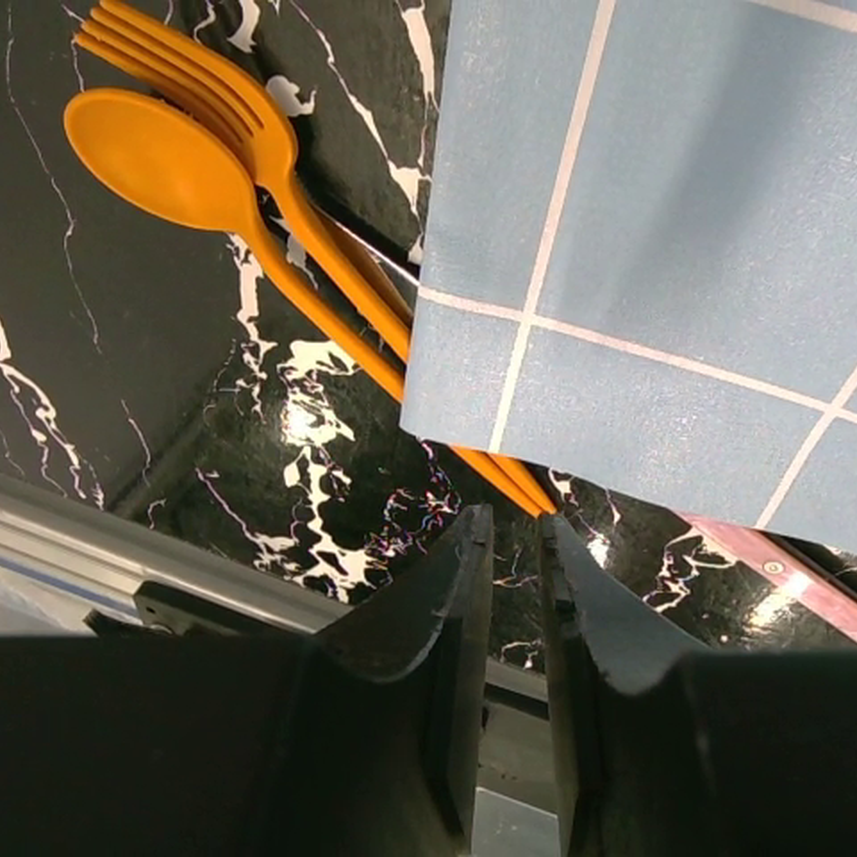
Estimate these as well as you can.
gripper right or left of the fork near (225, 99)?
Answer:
Right.
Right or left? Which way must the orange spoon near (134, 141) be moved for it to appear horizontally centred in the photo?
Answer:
Right.
